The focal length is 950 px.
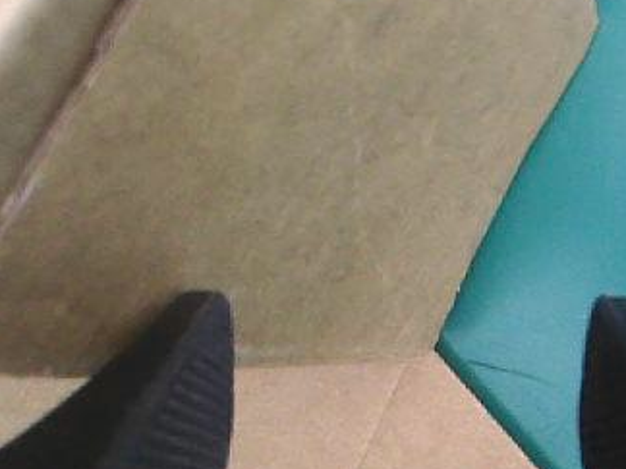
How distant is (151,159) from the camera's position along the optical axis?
0.326 feet

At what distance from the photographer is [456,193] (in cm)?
21.3

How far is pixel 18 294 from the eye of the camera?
94 millimetres

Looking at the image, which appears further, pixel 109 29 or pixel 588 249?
pixel 588 249

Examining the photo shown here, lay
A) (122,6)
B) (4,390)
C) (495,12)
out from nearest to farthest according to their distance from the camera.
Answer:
(122,6) → (495,12) → (4,390)

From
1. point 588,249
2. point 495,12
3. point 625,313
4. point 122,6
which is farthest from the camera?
point 588,249

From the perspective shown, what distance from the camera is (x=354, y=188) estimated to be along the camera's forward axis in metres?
0.155

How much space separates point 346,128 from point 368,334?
0.083 m

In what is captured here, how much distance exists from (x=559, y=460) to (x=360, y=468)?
58mm

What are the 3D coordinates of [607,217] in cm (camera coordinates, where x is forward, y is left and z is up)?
(24.9, -7.8, 0.4)

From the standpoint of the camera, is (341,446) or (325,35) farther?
(341,446)

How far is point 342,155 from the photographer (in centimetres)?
14.3

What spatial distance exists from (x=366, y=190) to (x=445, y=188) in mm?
47

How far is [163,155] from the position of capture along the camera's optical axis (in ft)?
0.331

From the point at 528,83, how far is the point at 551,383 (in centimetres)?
8.7

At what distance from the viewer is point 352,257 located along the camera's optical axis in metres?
0.173

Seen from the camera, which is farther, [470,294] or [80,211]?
[470,294]

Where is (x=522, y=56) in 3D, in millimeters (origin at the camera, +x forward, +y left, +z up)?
(199, -45, 38)

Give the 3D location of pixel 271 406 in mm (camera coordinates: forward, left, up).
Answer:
(294, 12, -50)

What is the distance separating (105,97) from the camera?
8.8 cm

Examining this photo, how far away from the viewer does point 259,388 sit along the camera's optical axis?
0.295m

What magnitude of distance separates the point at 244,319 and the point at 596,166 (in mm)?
139
